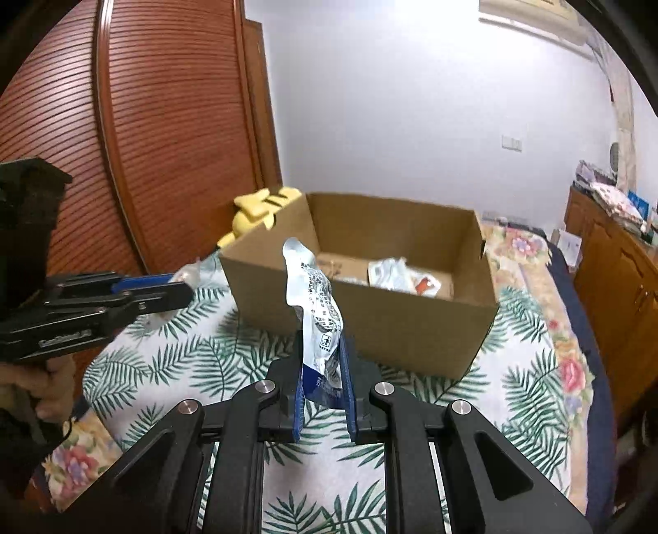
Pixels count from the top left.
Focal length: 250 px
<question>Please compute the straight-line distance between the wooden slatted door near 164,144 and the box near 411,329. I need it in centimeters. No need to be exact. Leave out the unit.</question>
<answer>93</answer>
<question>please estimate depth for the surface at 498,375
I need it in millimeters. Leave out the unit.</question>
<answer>238</answer>
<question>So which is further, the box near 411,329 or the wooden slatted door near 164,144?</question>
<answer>wooden slatted door</answer>
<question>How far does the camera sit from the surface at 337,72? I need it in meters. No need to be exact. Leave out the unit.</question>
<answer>1.50</answer>
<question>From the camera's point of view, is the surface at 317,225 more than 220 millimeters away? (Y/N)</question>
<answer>Y</answer>
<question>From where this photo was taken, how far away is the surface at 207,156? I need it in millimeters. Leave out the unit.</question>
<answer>875</answer>
